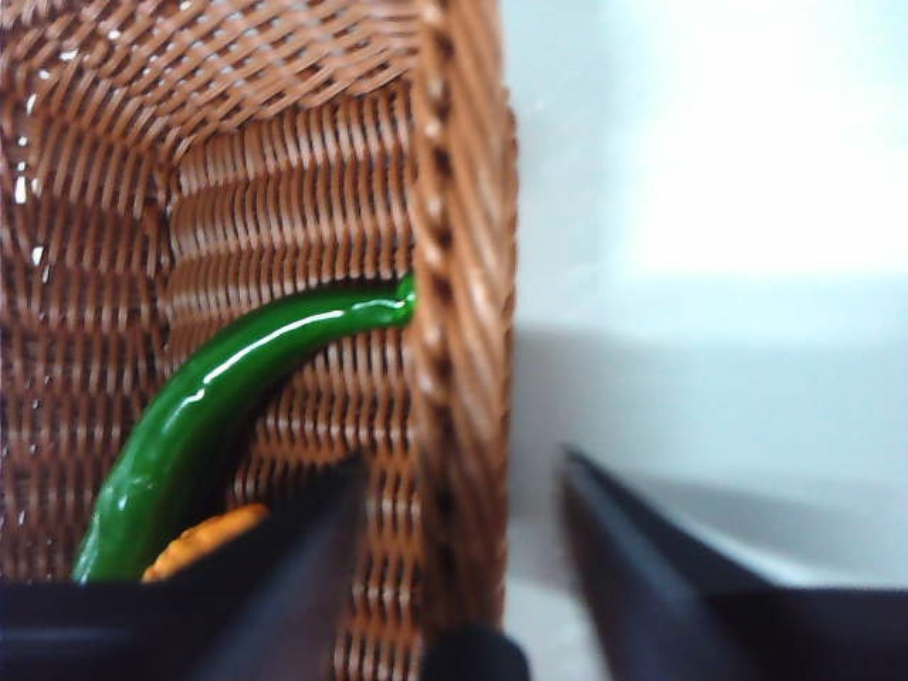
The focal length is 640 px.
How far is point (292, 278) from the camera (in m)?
0.20
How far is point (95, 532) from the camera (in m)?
0.18
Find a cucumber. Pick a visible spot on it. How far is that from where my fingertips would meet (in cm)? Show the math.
Where the fingertips would meet: at (464, 462), depth ≈ 13.4 cm
Cucumber: at (213, 412), depth ≈ 18.1 cm
Forward = object depth - fingertip depth = 18.1 - 13.4 = 4.7 cm
Right of the fingertips ≈ -7.1 cm
Down from the fingertips ≈ -0.5 cm
Distance = √(forward² + right² + down²) = √(4.7² + (-7.1)² + (-0.5)²) = 8.5 cm
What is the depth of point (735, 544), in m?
0.14
